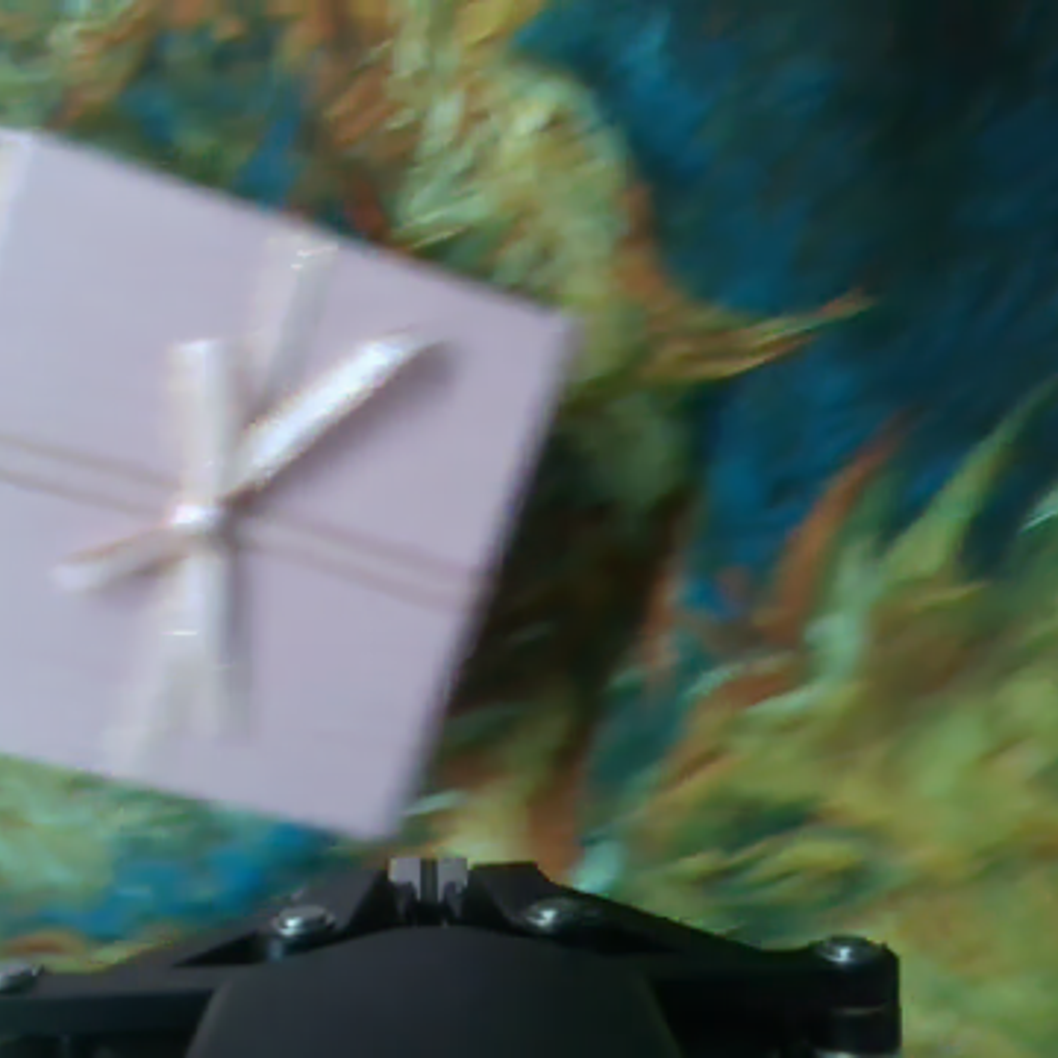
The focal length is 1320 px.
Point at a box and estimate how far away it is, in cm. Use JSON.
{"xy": [139, 324], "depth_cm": 33.1}
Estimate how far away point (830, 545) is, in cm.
40.6
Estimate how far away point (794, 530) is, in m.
0.407
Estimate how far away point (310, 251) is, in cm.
33.6
